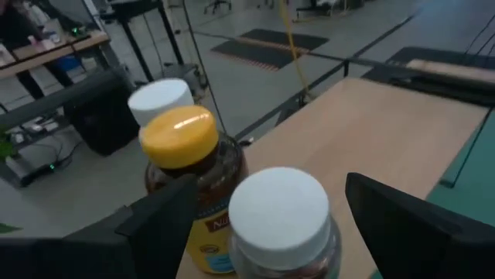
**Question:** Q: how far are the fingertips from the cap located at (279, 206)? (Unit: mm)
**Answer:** The fingertips are 14 mm from the cap located at (279, 206).

